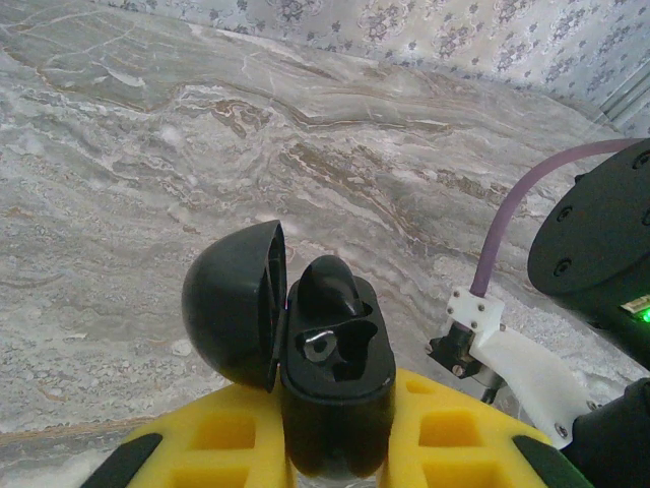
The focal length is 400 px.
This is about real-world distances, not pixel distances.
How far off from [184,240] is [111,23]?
9.30 inches

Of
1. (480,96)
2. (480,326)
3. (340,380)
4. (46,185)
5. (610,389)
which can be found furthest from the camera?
(480,96)

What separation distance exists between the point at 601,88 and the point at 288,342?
2.868ft

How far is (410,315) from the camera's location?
0.299 m

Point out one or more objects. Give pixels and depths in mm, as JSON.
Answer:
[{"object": "black charging case", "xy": [335, 361], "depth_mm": 74}]

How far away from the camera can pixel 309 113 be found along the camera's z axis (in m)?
0.389

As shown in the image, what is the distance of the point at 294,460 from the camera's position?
0.233 feet

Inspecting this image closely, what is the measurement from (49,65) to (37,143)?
0.083 meters

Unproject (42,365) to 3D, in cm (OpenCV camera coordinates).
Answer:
(-14.0, 6.0, 19.7)

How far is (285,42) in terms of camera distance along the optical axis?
44.4cm

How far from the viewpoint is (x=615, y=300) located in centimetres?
11.7

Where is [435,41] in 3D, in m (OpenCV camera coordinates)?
(0.150, -0.271, 0.529)

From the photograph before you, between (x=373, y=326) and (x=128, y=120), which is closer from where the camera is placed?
(x=373, y=326)

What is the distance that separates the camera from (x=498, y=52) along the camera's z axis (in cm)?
57.4

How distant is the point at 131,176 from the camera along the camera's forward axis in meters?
0.275

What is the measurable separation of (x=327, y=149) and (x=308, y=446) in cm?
32.4

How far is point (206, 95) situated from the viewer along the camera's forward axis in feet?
1.145

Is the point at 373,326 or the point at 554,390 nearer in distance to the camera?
the point at 373,326
